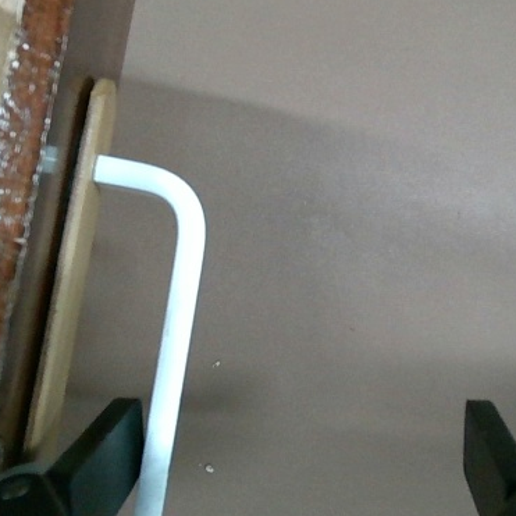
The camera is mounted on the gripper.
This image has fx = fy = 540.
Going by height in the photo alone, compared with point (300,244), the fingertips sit lower.
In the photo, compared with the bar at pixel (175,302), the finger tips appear lower.
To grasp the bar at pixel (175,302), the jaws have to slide left.
